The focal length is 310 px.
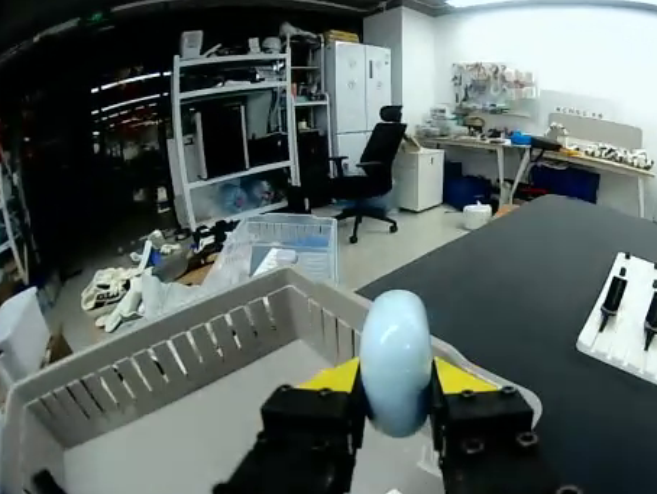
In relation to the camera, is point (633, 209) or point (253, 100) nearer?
point (633, 209)

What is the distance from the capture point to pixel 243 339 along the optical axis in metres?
0.27

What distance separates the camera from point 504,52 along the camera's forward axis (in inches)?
100.60

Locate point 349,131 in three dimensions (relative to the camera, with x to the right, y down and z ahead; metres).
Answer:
(0.193, -1.286, 3.238)

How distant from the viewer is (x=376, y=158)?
8.144 ft

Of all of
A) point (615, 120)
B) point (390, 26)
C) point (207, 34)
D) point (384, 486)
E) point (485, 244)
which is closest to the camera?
point (384, 486)

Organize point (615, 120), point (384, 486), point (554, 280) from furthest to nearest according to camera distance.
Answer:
point (615, 120) → point (554, 280) → point (384, 486)

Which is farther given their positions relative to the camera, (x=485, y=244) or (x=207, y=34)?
(x=207, y=34)

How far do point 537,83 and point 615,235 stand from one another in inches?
119.85

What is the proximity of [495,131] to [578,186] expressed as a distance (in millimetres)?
1196

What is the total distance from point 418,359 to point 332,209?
10.664 feet

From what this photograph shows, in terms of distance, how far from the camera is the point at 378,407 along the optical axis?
0.09 meters

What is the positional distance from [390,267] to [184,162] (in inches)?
81.12

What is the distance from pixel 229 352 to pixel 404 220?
2699 mm

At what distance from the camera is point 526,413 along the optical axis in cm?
5.9

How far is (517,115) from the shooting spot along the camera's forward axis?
268.2 centimetres

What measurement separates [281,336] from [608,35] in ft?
11.88

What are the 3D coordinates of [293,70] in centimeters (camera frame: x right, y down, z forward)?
(-50.6, -197.7, 306.0)

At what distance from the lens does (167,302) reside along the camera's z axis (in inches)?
27.91

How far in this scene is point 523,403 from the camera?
6.3 centimetres

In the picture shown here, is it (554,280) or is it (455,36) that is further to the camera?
(455,36)

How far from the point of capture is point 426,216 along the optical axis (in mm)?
2859

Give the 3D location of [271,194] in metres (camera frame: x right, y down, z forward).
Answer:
(-0.620, -0.542, 3.184)
